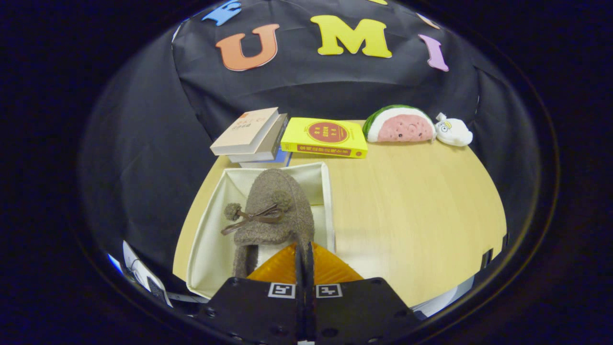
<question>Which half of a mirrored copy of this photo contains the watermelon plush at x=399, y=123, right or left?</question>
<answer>Left.</answer>
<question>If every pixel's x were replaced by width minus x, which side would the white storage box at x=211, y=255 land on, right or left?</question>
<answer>Right.</answer>
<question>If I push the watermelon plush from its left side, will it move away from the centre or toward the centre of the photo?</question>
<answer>Away from the centre.</answer>
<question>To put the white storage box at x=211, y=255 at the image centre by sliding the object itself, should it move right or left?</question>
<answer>Right.</answer>
